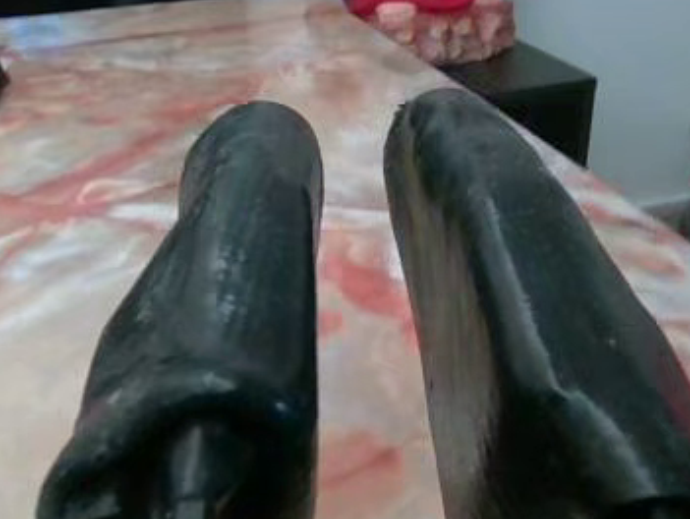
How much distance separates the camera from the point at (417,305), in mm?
95 millimeters
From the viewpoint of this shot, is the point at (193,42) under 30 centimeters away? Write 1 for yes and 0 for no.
0
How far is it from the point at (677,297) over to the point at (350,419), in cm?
15.4 centimeters
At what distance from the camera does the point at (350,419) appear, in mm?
263 millimeters
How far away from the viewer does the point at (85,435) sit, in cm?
7.4 centimeters
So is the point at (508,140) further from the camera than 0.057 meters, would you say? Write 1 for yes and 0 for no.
1
